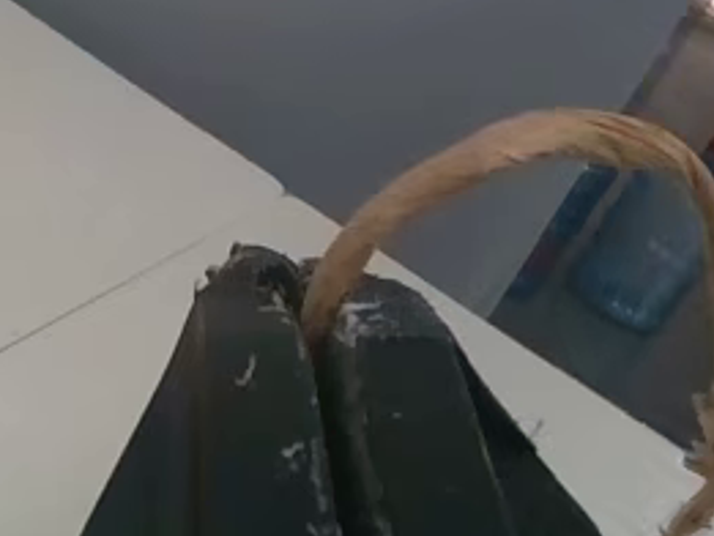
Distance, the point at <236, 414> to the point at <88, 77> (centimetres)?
62.3 cm
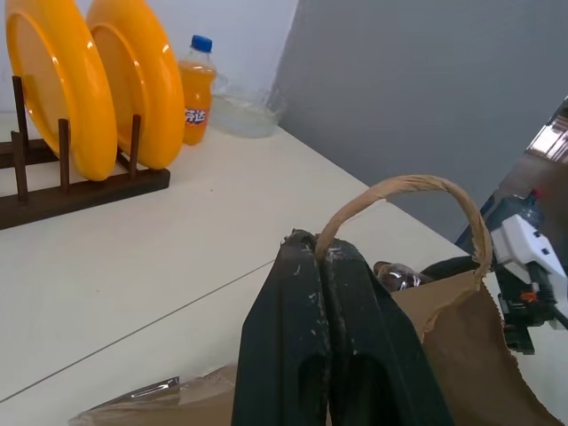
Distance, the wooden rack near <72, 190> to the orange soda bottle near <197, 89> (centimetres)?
21.7 cm
